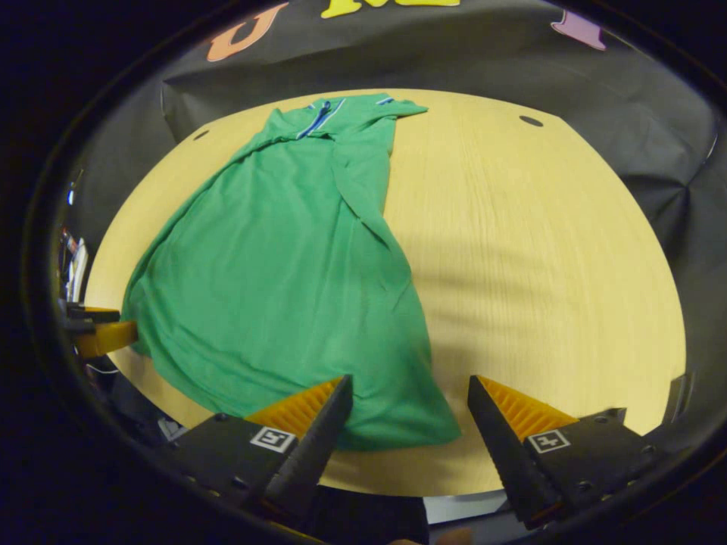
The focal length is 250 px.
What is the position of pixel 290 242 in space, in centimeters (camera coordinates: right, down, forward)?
(-6.2, -2.8, 19.7)

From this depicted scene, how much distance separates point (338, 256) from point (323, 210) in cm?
5.9

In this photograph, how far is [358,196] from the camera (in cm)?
21.2

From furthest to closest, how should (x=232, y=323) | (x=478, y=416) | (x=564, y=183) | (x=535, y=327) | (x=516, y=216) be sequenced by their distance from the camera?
(x=564, y=183), (x=516, y=216), (x=232, y=323), (x=535, y=327), (x=478, y=416)

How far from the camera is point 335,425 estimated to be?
0.344 feet

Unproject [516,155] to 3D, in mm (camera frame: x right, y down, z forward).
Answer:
(196, -186, 244)

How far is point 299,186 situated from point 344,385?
0.691ft

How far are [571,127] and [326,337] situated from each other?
708 mm

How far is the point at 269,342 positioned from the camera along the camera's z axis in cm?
15.7

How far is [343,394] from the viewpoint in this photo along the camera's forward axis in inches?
4.75

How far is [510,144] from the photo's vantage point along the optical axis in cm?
25.9

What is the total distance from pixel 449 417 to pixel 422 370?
1.57 inches

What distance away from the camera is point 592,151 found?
0.857ft

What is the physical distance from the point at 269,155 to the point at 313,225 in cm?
17.8

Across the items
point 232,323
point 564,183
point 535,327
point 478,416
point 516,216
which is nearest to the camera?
point 478,416

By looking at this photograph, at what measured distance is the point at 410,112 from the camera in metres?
0.32

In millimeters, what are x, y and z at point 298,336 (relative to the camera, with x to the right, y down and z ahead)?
(-46, 49, 158)

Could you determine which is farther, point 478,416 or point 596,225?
point 596,225

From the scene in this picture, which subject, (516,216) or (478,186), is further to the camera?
(478,186)

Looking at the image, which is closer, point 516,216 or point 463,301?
point 463,301

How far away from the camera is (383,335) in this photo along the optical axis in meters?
0.15

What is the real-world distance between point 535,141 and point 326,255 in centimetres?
38.9

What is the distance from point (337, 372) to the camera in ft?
0.47
